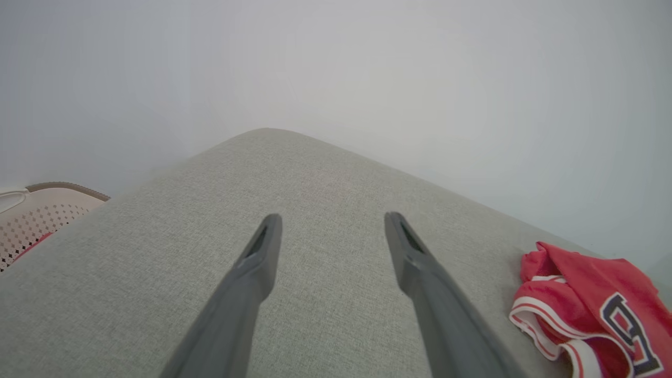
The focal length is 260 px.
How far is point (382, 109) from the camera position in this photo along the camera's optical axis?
1.982 feet

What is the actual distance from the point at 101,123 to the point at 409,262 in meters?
0.82

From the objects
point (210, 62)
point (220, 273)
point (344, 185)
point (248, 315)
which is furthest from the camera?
point (210, 62)

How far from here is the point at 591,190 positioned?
58.6 cm

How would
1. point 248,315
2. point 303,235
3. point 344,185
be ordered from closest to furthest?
point 248,315 < point 303,235 < point 344,185

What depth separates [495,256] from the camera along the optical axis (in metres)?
0.32

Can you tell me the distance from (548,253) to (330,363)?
27.2 cm

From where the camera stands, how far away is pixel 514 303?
256 millimetres

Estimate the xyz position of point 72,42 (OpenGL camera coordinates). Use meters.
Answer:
(-0.549, 0.293, -0.508)

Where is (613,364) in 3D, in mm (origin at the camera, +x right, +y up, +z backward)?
(229, -150, -196)

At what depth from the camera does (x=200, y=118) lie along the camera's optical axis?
69.9 centimetres

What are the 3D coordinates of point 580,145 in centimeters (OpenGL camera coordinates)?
(53.7, 8.0, -54.8)

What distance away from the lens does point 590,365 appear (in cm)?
19.6

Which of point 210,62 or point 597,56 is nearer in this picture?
point 597,56

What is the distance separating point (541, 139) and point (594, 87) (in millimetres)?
133

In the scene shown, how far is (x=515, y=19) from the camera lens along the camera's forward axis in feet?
1.55

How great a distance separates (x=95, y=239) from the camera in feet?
0.75

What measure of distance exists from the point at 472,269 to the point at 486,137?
0.40m

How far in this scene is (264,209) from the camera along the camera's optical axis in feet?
0.99

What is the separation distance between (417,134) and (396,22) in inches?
9.52

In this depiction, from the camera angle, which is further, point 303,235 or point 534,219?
point 534,219

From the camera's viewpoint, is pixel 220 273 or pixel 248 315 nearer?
pixel 248 315

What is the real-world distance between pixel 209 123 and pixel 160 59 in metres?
0.19
